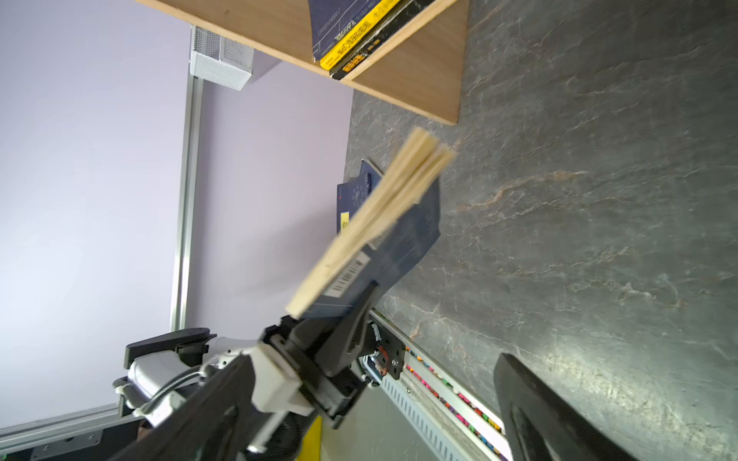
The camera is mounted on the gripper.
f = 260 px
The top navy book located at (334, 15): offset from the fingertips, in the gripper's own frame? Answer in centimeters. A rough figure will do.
left: 3, up: 14, forward: 24

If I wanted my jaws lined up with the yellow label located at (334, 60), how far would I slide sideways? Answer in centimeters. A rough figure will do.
left: 4

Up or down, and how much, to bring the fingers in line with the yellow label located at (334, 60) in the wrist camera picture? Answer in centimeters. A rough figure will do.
up: 11

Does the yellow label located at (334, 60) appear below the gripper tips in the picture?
no

